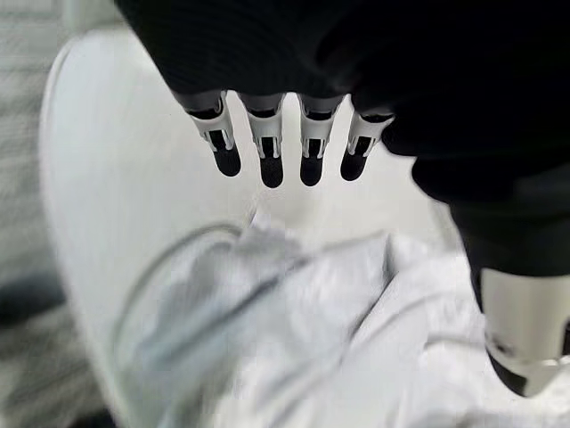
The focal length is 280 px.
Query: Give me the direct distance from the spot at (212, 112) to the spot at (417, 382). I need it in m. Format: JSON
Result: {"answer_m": 0.341}
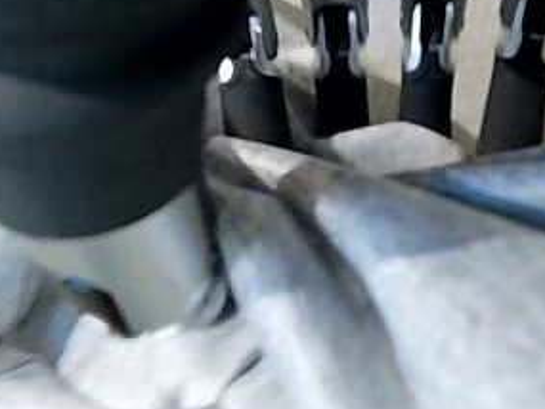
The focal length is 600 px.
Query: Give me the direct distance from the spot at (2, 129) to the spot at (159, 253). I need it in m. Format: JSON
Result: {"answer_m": 0.034}
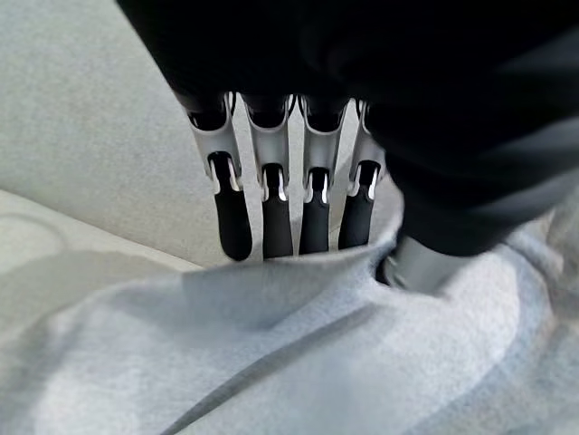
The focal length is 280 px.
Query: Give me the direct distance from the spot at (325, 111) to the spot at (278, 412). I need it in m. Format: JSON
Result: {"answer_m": 0.109}
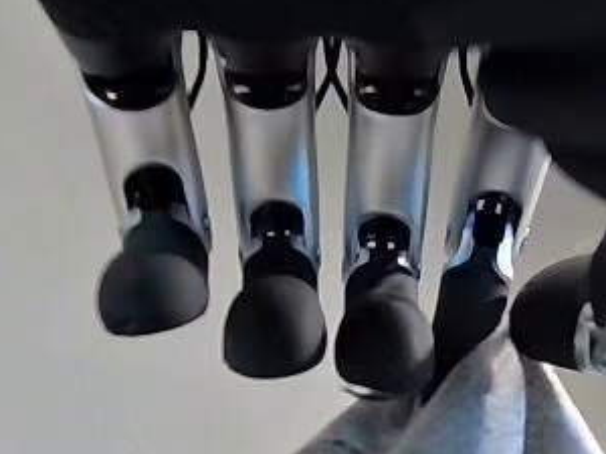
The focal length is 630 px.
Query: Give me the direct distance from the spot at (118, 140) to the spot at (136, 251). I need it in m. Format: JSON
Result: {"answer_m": 0.021}
